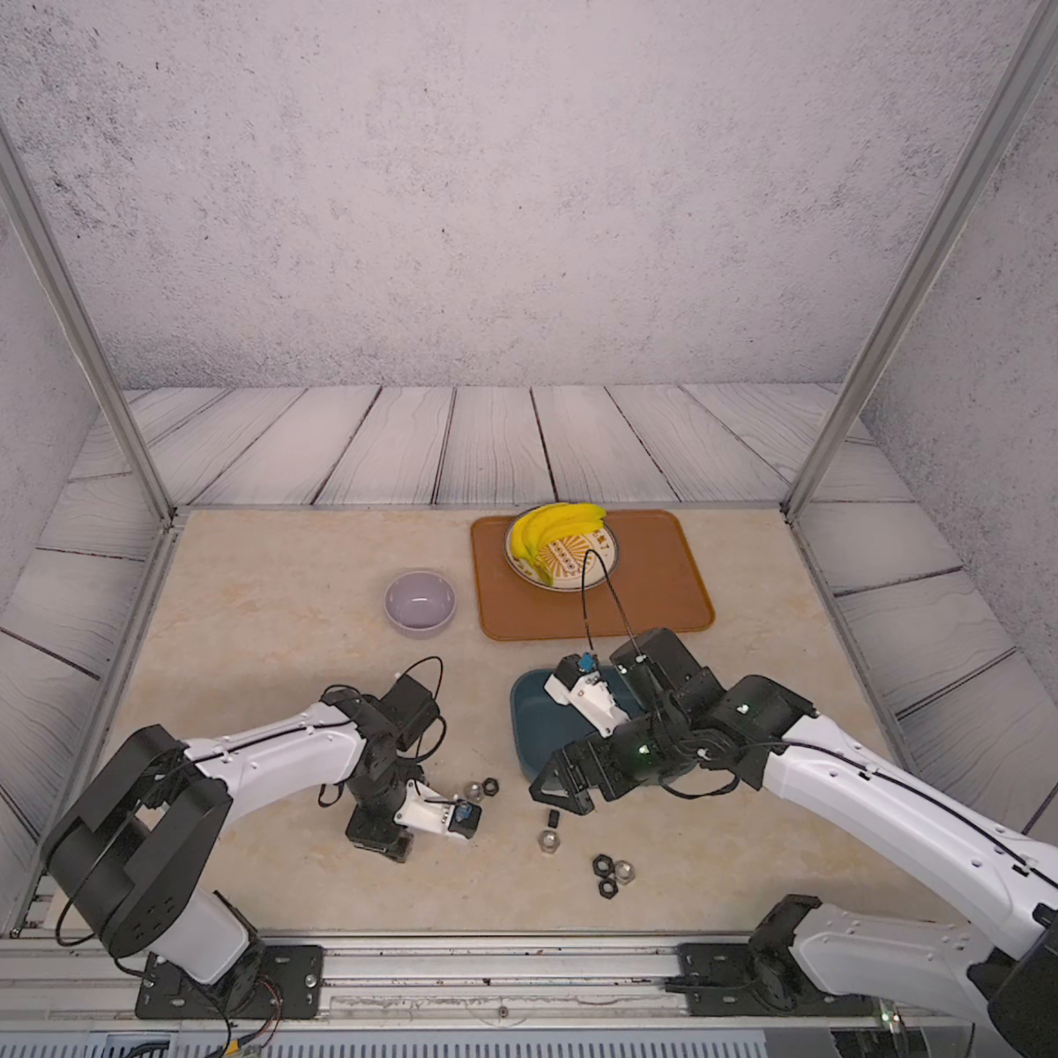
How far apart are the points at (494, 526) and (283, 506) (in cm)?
40.4
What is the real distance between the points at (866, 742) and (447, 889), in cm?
62.2
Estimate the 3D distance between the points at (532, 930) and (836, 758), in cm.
45.2
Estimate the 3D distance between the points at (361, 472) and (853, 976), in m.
0.962
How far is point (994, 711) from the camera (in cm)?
82.6
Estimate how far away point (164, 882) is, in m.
0.436
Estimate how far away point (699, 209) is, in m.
0.875
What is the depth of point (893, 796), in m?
0.476
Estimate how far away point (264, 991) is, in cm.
73.7
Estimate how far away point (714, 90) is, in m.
0.778
